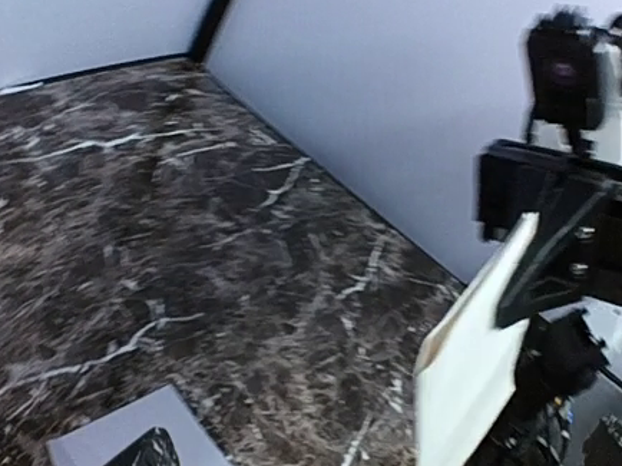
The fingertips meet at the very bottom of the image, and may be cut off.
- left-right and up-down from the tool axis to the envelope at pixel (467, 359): Right by 1.3 inches, down by 1.6 inches
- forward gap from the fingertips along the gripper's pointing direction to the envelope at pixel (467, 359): 2.9 inches
